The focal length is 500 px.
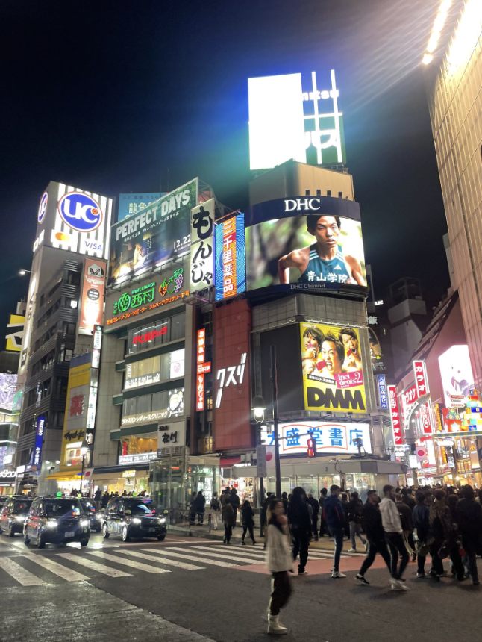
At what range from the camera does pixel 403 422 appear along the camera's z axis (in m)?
66.9

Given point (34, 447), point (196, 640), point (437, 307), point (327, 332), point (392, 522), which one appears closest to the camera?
point (196, 640)

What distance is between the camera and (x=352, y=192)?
162ft

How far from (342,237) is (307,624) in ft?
122

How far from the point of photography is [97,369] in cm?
5509

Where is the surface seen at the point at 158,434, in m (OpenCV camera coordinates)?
(-7.10, 9.80, 43.06)

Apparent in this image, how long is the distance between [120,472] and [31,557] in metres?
34.4

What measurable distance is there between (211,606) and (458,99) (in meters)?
48.5

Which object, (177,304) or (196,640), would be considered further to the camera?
(177,304)

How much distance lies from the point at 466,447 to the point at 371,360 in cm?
1205

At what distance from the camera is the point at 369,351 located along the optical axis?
133 ft

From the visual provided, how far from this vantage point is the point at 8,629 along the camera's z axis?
6.71 metres

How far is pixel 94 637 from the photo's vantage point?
6223 millimetres

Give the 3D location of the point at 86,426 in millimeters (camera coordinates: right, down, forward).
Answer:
(-16289, 11108, 52594)

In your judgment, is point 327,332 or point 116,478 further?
point 116,478

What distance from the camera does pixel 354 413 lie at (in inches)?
1511

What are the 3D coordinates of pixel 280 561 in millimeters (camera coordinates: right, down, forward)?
(550, 3381, 7023)

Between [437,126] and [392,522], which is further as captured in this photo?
[437,126]

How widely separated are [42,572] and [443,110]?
2059 inches

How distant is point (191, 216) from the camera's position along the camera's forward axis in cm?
4819

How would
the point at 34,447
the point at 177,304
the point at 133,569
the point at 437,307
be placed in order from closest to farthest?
1. the point at 133,569
2. the point at 177,304
3. the point at 34,447
4. the point at 437,307

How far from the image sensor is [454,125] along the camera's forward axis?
46.2 meters

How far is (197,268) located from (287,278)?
900cm
